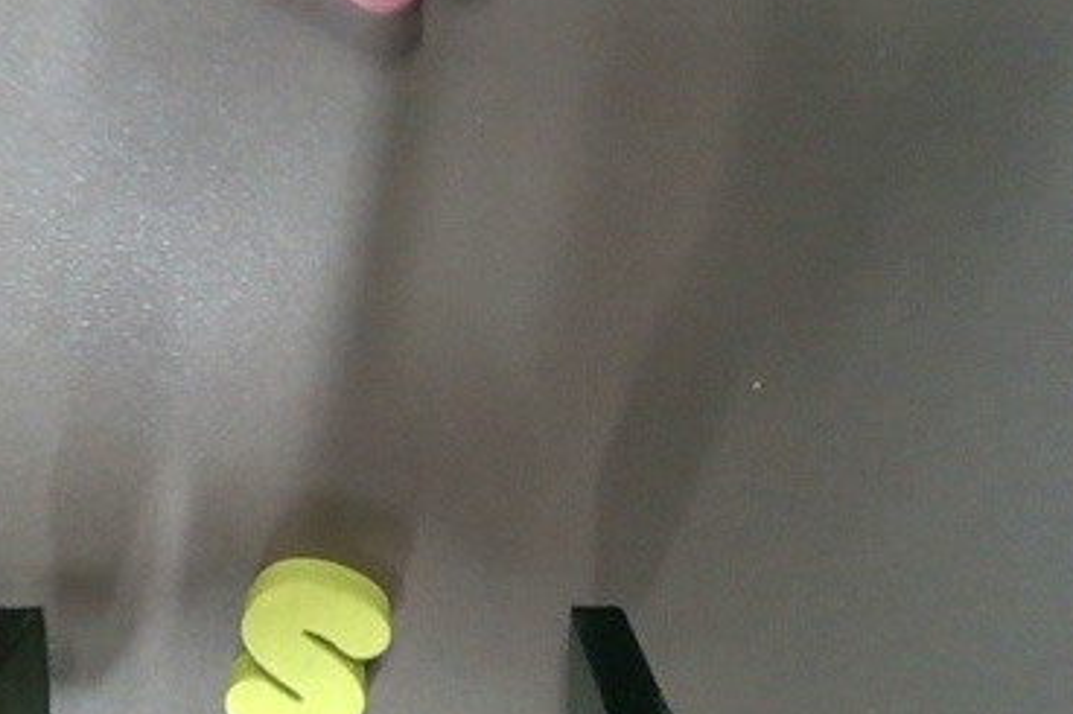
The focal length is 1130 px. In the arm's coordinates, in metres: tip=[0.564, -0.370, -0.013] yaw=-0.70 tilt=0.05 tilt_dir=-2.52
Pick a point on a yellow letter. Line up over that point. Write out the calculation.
Yellow letter: at (316, 619)
Where the gripper would land: (308, 649)
Gap right in the picture ≈ 0.001 m
Gap up in the picture ≈ 0.009 m
Picture right, in the arm's axes = (cos(yaw), sin(yaw)) = (cos(-0.70), sin(-0.70)) = (0.765, -0.644)
Picture up, in the arm's axes = (-sin(yaw), cos(yaw)) = (0.644, 0.765)
Move = gap right × picture right + gap up × picture up = 0.001 × (0.765, -0.644) + 0.009 × (0.644, 0.765) = (0.007, 0.006) m
Goal = tip + move = (0.564, -0.370) + (0.007, 0.006) = (0.571, -0.364) m
Length of the move = √(0.007² + 0.006²) = 0.009 m
Lined up to begin with (within 0.02 m)? 0.009 < 0.02, so yes
